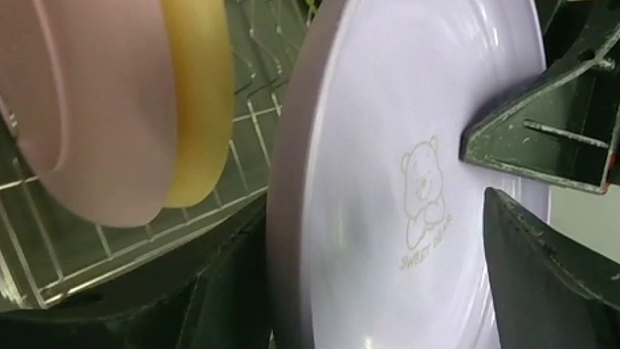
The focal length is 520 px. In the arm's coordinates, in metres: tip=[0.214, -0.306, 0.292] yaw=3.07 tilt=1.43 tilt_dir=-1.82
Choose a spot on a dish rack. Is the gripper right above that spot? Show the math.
Dish rack: pixel (20, 252)
Spot straight below the gripper: (355, 209)
Error right in the picture ≈ -0.018 m
Error up in the picture ≈ 0.026 m (as if seen from straight overhead; perspective puts the point's pixel below the landing spot)
Picture right, in the arm's axes = (cos(yaw), sin(yaw)) = (cos(3.07), sin(3.07)) = (-0.997, 0.072)
Picture up, in the arm's axes = (-sin(yaw), cos(yaw)) = (-0.072, -0.997)
Move = error right × picture right + error up × picture up = -0.018 × (-0.997, 0.072) + 0.026 × (-0.072, -0.997) = (0.016, -0.027) m
Goal = tip + move = (0.214, -0.306) + (0.016, -0.027) = (0.230, -0.333) m
Length of the move = √(0.016² + (-0.027)²) = 0.031 m
Lined up (within 0.02 m)? 0.031 ≥ 0.02, so no
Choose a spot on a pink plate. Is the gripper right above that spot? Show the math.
Pink plate: pixel (64, 11)
Spot straight below the gripper: (355, 209)
Error right in the picture ≈ -0.071 m
Error up in the picture ≈ 0.080 m
Picture right, in the arm's axes = (cos(yaw), sin(yaw)) = (cos(3.07), sin(3.07)) = (-0.997, 0.072)
Picture up, in the arm's axes = (-sin(yaw), cos(yaw)) = (-0.072, -0.997)
Move = error right × picture right + error up × picture up = -0.071 × (-0.997, 0.072) + 0.080 × (-0.072, -0.997) = (0.065, -0.085) m
Goal = tip + move = (0.214, -0.306) + (0.065, -0.085) = (0.279, -0.391) m
Length of the move = √(0.065² + (-0.085)²) = 0.107 m
Lined up (within 0.02 m)? 0.107 ≥ 0.02, so no
